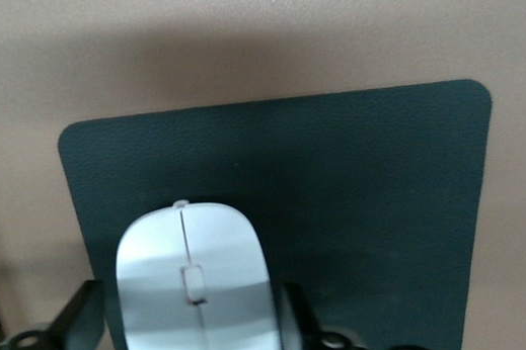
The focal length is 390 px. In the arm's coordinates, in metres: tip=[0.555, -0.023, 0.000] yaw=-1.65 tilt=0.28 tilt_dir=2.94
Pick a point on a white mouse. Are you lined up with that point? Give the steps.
White mouse: at (193, 309)
Where the gripper would land: (192, 298)
Gap right in the image: about 0.001 m
Gap up in the image: about 0.008 m (measured in the arm's xy plane; from this camera angle, the point appears below the landing spot)
Image right, in the arm's axes = (cos(yaw), sin(yaw)) = (cos(-1.65), sin(-1.65)) = (-0.079, -0.997)
Image up, in the arm's axes = (-sin(yaw), cos(yaw)) = (0.997, -0.079)
Move = gap right * image right + gap up * image up = 0.001 * (-0.079, -0.997) + 0.008 * (0.997, -0.079) = (0.008, -0.002) m
Goal = tip + move = (0.555, -0.023) + (0.008, -0.002) = (0.563, -0.025) m
Distance to move = sqrt(0.008^2 + (-0.002)^2) = 0.008 m
Lined up (within 0.02 m)? 0.008 < 0.02, so yes
